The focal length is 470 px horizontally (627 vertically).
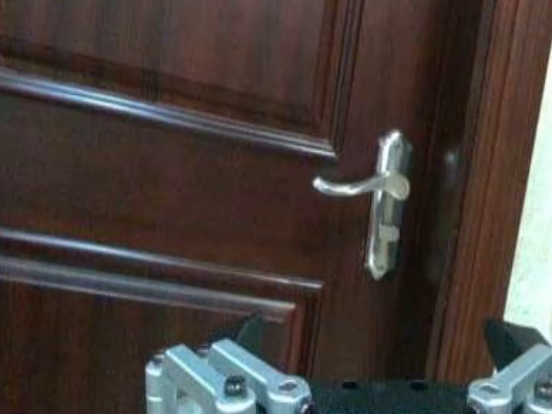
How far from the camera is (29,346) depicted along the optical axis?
626mm

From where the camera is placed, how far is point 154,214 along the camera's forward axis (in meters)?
0.59

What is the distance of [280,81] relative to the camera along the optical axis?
57.1 centimetres

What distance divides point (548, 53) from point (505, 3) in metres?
0.06

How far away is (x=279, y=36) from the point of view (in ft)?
1.85

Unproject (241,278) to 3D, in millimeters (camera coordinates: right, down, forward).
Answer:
(-41, 66, 606)

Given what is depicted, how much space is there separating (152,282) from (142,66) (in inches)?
7.76

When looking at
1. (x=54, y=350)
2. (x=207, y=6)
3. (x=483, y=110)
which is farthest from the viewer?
(x=54, y=350)

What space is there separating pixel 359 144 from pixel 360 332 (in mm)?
189

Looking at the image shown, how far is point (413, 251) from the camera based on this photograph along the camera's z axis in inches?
23.07

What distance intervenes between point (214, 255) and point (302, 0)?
0.26m

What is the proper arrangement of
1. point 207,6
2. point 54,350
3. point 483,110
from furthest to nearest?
point 54,350, point 207,6, point 483,110

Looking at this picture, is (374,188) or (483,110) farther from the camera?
(374,188)

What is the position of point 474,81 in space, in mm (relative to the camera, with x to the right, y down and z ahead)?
(221, -105, 486)

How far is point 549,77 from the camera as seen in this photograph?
1.572ft

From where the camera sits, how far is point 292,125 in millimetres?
579

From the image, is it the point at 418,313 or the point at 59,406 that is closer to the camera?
the point at 418,313

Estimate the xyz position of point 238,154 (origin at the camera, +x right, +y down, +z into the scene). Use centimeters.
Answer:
(-4.4, -4.9, 57.9)

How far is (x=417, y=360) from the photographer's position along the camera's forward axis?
0.57m

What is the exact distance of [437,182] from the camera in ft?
1.81

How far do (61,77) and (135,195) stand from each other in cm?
12.9

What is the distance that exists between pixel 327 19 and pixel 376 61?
7.2cm

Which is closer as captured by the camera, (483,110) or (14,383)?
(483,110)
